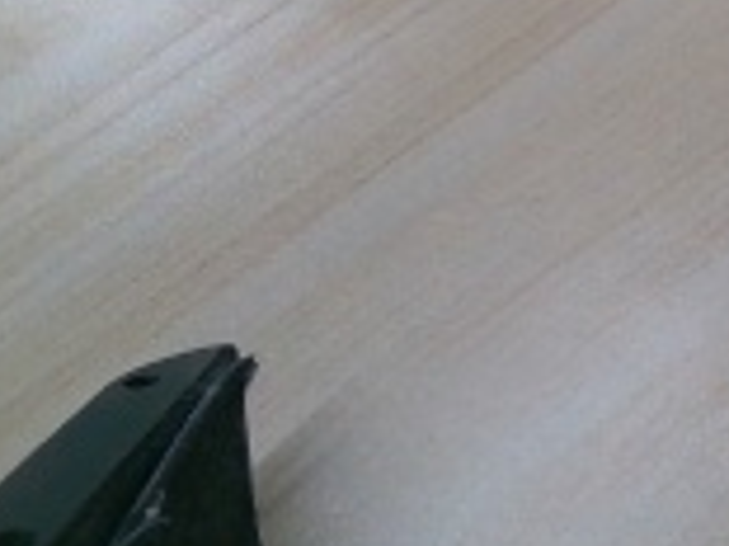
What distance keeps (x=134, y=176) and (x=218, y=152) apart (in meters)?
0.011

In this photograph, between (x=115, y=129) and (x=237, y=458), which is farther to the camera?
(x=115, y=129)

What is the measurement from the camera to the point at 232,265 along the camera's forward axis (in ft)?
0.411

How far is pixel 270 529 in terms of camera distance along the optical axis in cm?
10.7

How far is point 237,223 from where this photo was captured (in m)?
0.129

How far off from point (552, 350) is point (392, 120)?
0.040 meters

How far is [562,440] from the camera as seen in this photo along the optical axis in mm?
107

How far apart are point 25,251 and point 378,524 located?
5.6 centimetres

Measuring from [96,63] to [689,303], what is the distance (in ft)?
0.282

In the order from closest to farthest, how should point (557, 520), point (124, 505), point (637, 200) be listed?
point (124, 505) → point (557, 520) → point (637, 200)

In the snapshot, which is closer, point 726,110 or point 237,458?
point 237,458

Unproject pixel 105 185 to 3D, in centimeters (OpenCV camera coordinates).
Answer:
(-3.2, -1.1, 13.5)

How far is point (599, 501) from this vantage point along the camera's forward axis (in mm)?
103

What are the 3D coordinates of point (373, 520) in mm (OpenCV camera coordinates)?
(1, 26, 106)

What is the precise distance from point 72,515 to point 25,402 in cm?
5.8

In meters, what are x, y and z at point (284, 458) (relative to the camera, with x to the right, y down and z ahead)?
(-0.008, 0.020, 0.111)

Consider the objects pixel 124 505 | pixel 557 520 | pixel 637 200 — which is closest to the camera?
pixel 124 505

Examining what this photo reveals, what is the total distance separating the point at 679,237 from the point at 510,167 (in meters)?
0.023

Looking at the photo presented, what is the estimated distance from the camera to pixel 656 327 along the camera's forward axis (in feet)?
0.371

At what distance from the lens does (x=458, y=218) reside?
12.5cm

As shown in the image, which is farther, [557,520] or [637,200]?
[637,200]

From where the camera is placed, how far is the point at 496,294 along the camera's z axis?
11.8 centimetres

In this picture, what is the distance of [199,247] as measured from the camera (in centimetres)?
12.8
